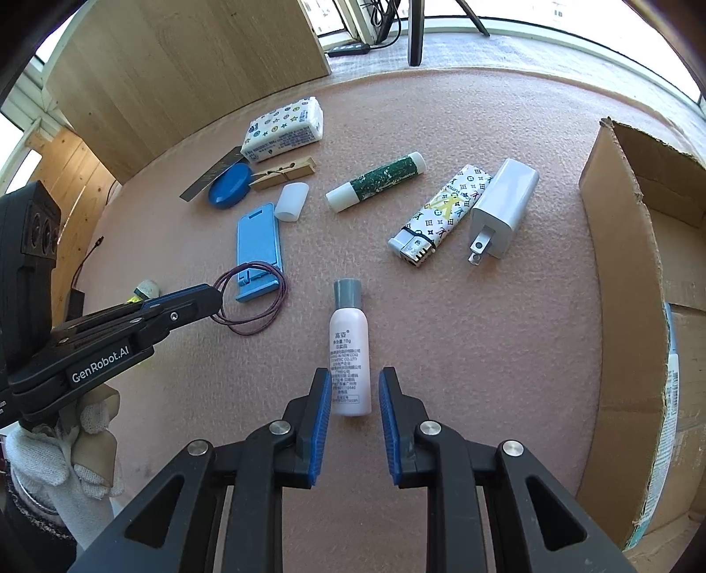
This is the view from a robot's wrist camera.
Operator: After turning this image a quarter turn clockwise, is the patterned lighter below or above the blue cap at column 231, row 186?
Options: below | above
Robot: below
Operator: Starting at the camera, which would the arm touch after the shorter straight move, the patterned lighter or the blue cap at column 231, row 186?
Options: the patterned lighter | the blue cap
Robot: the patterned lighter
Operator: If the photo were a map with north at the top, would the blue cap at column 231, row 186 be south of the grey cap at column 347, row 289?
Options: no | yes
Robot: no
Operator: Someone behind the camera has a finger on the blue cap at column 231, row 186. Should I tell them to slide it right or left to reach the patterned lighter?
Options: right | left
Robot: right
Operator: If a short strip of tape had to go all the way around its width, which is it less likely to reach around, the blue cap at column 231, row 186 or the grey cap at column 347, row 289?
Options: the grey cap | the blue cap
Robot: the blue cap
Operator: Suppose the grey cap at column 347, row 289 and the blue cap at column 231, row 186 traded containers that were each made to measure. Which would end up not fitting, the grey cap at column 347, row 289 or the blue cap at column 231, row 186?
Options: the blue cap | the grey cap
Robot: the blue cap
